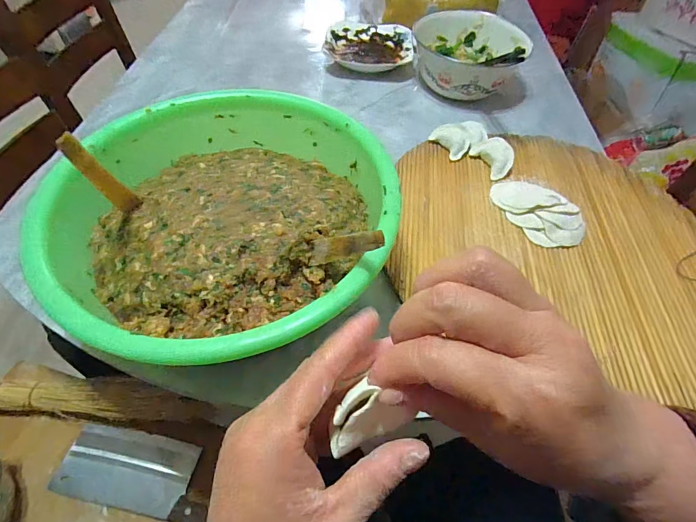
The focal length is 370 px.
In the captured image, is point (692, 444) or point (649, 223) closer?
point (692, 444)

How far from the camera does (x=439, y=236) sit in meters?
0.467

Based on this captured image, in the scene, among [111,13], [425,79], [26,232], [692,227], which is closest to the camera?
[26,232]

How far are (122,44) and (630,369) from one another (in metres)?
1.466

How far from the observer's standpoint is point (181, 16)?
2.760 feet

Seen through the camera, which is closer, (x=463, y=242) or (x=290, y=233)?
(x=290, y=233)

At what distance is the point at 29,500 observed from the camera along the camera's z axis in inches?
19.89

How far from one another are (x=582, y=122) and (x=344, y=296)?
2.018 ft

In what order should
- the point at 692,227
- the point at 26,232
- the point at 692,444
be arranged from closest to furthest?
1. the point at 692,444
2. the point at 26,232
3. the point at 692,227

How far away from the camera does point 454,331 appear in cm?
14.4

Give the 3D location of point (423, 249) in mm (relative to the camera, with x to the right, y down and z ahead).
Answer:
(92, -14, 452)

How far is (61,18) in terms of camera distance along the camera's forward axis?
910 millimetres

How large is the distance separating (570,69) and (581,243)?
5.510 ft

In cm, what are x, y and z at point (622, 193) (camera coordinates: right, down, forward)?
(38.9, -9.6, 52.6)

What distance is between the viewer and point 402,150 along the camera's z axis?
570mm

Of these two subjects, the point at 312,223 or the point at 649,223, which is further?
the point at 649,223

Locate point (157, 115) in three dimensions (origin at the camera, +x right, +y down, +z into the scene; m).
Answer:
(-0.221, -0.169, 0.430)

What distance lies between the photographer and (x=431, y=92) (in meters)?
0.680

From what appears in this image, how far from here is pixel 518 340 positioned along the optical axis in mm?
140

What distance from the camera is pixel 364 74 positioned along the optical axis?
28.42 inches

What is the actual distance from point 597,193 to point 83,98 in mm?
1204

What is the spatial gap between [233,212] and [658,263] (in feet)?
1.661

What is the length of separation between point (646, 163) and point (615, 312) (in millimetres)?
946
